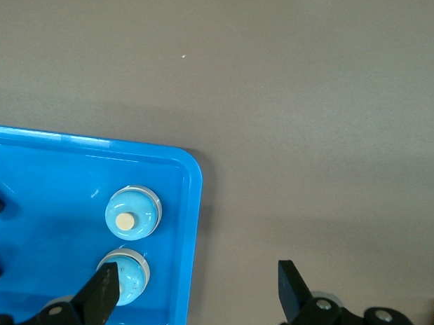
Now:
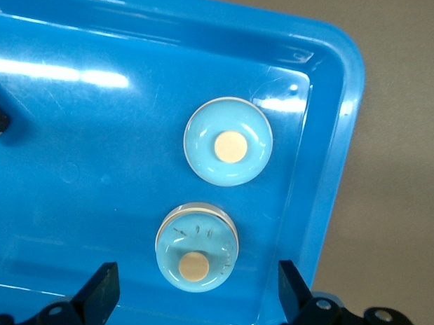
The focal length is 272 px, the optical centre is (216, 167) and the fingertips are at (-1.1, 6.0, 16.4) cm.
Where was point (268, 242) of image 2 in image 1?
[168, 270]
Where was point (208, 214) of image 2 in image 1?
[125, 256]
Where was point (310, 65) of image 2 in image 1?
[177, 165]
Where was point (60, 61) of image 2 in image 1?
[33, 169]
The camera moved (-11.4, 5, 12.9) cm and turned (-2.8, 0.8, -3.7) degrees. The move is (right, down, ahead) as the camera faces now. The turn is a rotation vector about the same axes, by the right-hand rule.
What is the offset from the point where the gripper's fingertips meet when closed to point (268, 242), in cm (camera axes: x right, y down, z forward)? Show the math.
Match in image 1: (168, 270)
Lens distortion: small
Without the rotation = (168, 270) rotated by (2.8, -0.8, 3.7) degrees = (159, 252)
Shift in x = 159 - 268 = -109 px
Pixels from centre = 159 - 216 = -57 px
Depth = (focal length * move right - pixels from centre * move ahead) / shift = (272 * (-11.4) - (-57) * 12.9) / (-109) = (-3100.8 - (-735.3)) / (-109) = -2365.5 / (-109) = 21.7 cm
Right of the camera = (x - centre x) * depth / focal length = (268 - 216) * 21.7 / 272 = 4.1 cm
Down from the camera = (y - centre y) * depth / focal length = (242 - 167) * 21.7 / 272 = 6.0 cm
From the fingertips = (right, down, depth) - fingertips = (4.1, 6.0, 21.7) - (-1.1, 6.0, 16.4) = (5.2, 0.0, 5.3) cm
Would the fingertips close on that exact spot? no
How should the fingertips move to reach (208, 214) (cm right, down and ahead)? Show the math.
Match in image 1: (125, 256)
Lens distortion: small
Without the rotation = (125, 256) rotated by (2.8, -0.8, 3.7) degrees = (117, 236)
Shift in x = 117 - 208 = -91 px
Pixels from centre = 117 - 216 = -99 px
Depth = (focal length * move right - pixels from centre * move ahead) / shift = (272 * (-11.4) - (-99) * 12.9) / (-91) = (-3100.8 - (-1277.1)) / (-91) = -1823.7 / (-91) = 20.0 cm
Right of the camera = (x - centre x) * depth / focal length = (208 - 216) * 20.0 / 272 = -0.6 cm
Down from the camera = (y - centre y) * depth / focal length = (214 - 167) * 20.0 / 272 = 3.5 cm
From the fingertips = (right, down, depth) - fingertips = (-0.6, 3.5, 20.0) - (-1.1, 6.0, 16.4) = (0.5, -2.5, 3.6) cm
Would the fingertips close on that exact spot? no
